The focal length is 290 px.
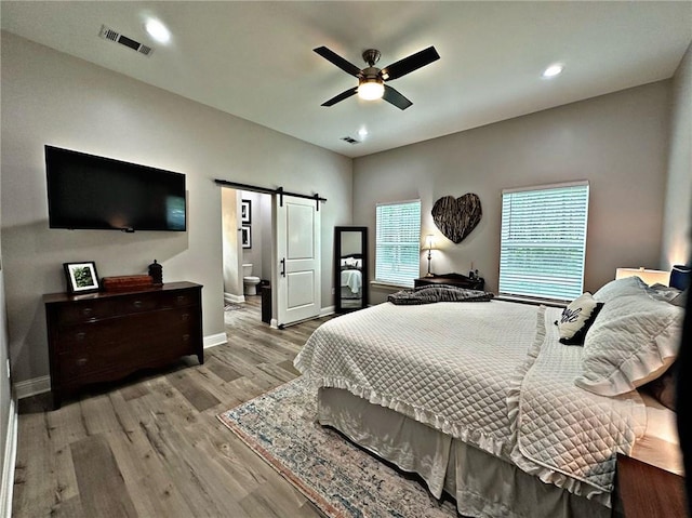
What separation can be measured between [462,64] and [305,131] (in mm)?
2298

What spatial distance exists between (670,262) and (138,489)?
435 centimetres

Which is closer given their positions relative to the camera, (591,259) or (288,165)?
(591,259)

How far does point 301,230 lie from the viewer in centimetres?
470

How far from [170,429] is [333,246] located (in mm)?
3746

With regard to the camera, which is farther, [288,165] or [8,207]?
[288,165]

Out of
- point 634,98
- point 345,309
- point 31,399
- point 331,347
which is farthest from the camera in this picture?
point 345,309

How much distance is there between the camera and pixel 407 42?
7.89 feet

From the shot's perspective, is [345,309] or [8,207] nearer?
[8,207]

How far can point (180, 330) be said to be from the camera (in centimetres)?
297

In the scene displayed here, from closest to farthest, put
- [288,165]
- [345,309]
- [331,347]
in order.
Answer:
[331,347], [288,165], [345,309]

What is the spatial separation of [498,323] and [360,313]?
3.48 ft

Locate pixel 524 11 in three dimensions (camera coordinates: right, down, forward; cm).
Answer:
(127, -176, 207)

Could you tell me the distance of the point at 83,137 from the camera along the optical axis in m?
2.70

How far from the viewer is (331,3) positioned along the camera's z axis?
204 cm

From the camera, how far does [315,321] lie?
4867 mm

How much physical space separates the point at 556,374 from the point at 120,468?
2497 mm

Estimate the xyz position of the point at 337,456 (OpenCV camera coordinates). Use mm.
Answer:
(-52, 1276, 1885)

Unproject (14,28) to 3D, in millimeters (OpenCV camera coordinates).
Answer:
(-2611, -1814, 2303)

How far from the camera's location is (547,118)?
139 inches

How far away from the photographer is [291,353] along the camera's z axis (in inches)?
138

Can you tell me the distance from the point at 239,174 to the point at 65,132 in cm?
166

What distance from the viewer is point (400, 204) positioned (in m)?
5.00
